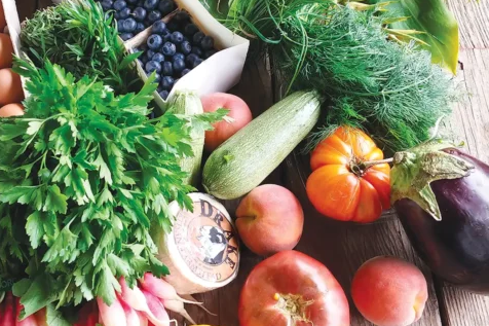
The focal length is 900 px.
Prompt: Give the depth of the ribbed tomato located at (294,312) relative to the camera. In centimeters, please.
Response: Around 76.3cm.

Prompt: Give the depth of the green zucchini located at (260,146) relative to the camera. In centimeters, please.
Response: Around 83.1cm.

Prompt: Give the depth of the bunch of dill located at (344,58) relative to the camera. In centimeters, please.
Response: Around 84.8cm.

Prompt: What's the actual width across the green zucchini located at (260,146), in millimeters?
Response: Around 48mm.

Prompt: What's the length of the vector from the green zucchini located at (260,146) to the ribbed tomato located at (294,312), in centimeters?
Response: Around 15.2cm.

